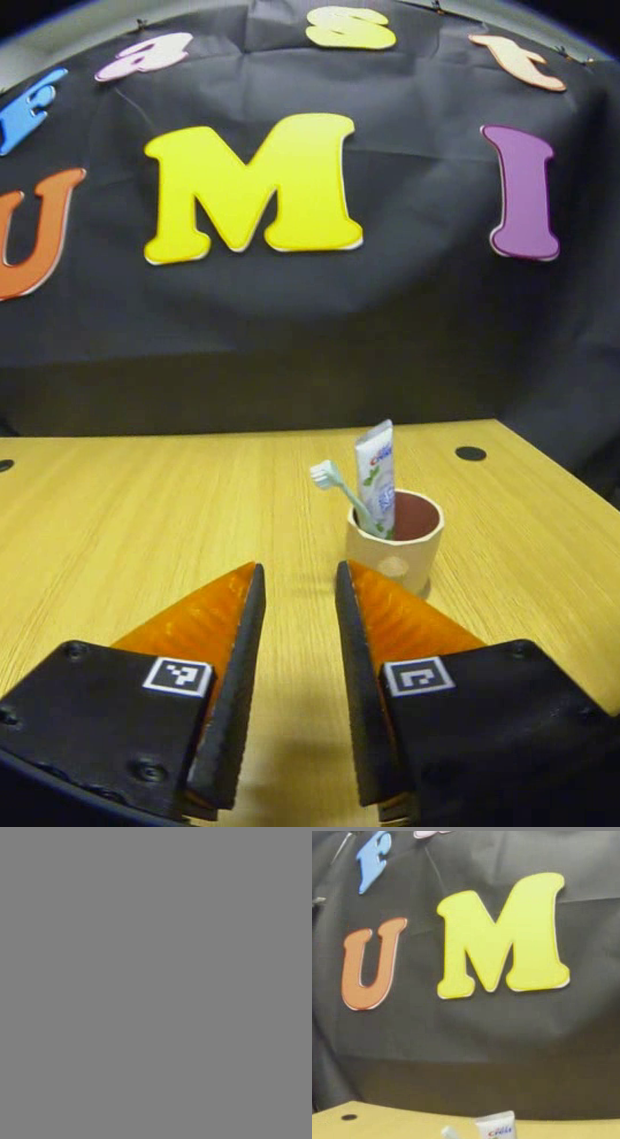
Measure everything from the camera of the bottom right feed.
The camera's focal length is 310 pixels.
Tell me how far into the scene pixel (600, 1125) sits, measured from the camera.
57.6 centimetres
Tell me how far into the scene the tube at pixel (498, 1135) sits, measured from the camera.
31.1 centimetres
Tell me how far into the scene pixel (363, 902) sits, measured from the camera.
113.5 centimetres
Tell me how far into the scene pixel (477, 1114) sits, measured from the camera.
78.2 centimetres
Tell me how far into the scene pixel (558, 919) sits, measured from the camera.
65.6 centimetres
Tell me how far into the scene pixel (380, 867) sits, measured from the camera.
112.0 centimetres
